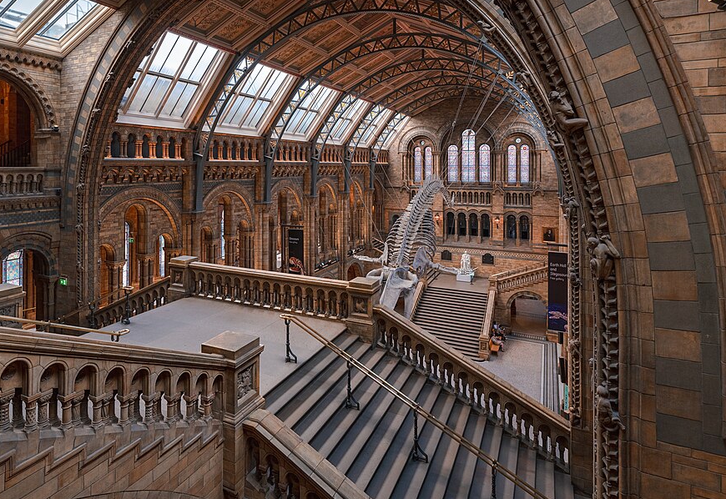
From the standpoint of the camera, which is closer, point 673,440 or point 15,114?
point 673,440

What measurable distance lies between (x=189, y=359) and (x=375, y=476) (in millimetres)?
2621

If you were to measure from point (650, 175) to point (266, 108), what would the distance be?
19.8m

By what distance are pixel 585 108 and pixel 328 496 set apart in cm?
428

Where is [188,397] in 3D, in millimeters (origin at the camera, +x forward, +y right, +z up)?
(4739, -1773, -1494)

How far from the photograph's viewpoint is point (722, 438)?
3390 mm

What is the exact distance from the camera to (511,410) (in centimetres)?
754

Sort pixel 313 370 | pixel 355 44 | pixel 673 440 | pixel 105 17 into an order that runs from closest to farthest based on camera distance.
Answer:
pixel 673 440 < pixel 313 370 < pixel 105 17 < pixel 355 44

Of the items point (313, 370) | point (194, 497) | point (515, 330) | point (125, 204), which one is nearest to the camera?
point (194, 497)

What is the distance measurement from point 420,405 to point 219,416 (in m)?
3.28

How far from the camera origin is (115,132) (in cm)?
1437

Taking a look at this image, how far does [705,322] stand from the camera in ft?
11.1

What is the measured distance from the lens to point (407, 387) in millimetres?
7610

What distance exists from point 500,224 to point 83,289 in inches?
1124

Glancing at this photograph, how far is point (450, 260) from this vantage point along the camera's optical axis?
36027 mm

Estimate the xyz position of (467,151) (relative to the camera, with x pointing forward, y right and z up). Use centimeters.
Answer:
(3627, 799, 756)

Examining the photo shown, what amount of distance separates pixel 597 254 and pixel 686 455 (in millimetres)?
1529

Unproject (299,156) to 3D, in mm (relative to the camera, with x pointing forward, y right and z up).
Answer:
(25939, -3583, 5201)

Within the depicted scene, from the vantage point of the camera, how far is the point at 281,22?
1536cm

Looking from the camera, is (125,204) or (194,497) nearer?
(194,497)

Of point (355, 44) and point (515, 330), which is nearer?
point (355, 44)

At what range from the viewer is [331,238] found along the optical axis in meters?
31.2

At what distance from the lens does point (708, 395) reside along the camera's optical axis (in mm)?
3412
